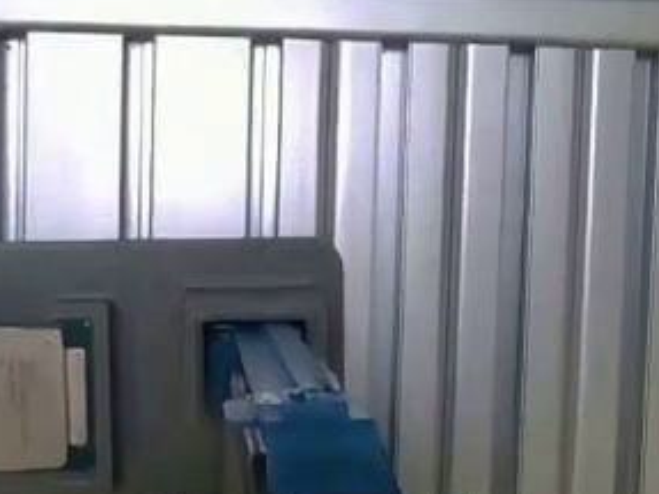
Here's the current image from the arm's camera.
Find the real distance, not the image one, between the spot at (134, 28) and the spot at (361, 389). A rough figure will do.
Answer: Roughly 13cm.
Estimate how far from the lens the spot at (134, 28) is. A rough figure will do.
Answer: Roughly 27cm.
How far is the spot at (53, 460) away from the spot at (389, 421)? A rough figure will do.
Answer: Roughly 10cm.
